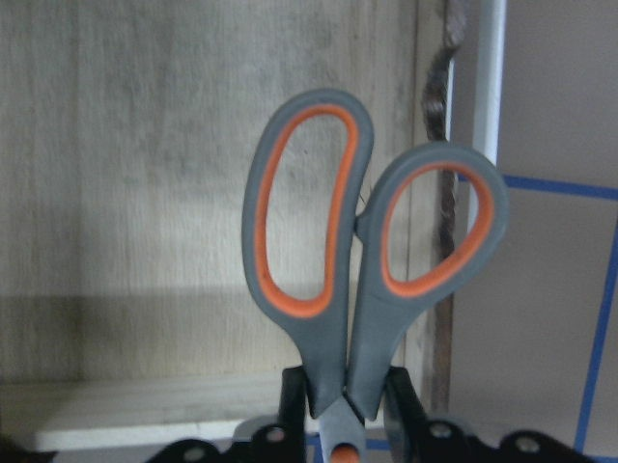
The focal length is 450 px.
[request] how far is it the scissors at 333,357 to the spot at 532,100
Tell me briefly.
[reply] Around 31.9 cm, point to point.
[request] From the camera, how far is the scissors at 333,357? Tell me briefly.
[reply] It's about 14.5 cm away.
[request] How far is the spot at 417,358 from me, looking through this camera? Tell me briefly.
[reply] It's roughly 22.5 cm from the lens.
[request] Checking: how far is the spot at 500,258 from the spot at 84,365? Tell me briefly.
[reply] They're about 32.3 cm apart.
